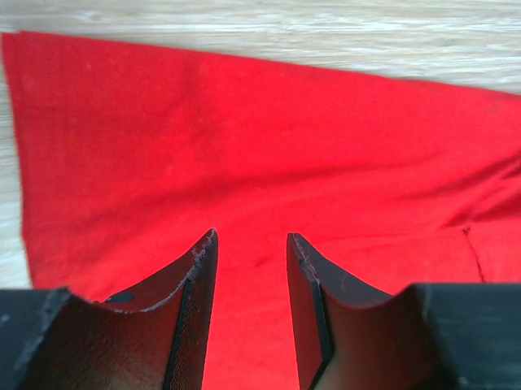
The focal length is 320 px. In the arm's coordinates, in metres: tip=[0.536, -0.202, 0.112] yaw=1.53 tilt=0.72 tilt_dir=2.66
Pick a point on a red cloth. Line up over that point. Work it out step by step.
Red cloth: at (151, 146)
Going straight down, the gripper lands at: (210, 194)
Error right in the picture ≈ -0.038 m
Error up in the picture ≈ 0.035 m
Picture right, in the arm's axes = (cos(yaw), sin(yaw)) = (cos(1.53), sin(1.53)) = (0.041, 0.999)
Picture up, in the arm's axes = (-sin(yaw), cos(yaw)) = (-0.999, 0.041)
Move = error right * picture right + error up * picture up = -0.038 * (0.041, 0.999) + 0.035 * (-0.999, 0.041) = (-0.037, -0.037) m
Target = tip + move = (0.536, -0.202) + (-0.037, -0.037) = (0.499, -0.239) m
Length of the move = sqrt((-0.037)^2 + (-0.037)^2) = 0.052 m
Lined up before the move (within 0.02 m)? 0.052 >= 0.02, so no
